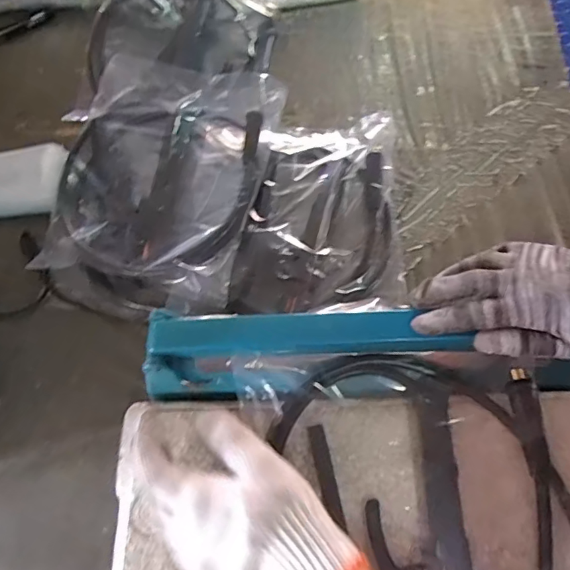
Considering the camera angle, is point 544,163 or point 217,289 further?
point 544,163

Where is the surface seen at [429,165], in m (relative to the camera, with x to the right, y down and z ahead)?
(0.175, -0.145, 0.589)

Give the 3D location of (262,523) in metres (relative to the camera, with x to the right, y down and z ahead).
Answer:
(-0.013, 0.138, 0.280)

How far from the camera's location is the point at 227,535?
0.289 meters

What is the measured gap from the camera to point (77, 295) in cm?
52.5

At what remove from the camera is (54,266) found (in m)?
0.523

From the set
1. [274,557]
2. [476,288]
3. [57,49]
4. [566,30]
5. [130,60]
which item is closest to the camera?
[274,557]

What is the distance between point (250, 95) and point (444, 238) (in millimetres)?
294

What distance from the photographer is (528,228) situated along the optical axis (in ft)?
1.783

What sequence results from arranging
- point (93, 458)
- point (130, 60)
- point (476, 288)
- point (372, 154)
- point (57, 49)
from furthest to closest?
point (57, 49)
point (130, 60)
point (372, 154)
point (93, 458)
point (476, 288)

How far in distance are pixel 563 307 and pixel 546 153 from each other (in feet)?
1.086

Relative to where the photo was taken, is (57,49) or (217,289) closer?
(217,289)

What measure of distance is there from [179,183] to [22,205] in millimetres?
192

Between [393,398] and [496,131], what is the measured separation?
38.6 centimetres

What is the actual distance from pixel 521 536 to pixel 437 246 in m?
0.293

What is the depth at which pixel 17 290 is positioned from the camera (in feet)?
1.808

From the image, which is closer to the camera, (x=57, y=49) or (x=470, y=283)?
(x=470, y=283)

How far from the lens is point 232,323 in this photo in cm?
40.2

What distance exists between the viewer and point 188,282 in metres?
0.492

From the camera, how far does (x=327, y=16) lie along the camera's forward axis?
2.354ft

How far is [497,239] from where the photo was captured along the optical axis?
54.5 cm

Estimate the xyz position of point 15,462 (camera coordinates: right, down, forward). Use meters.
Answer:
(-0.260, 0.172, 0.468)

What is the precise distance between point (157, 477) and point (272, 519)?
82mm
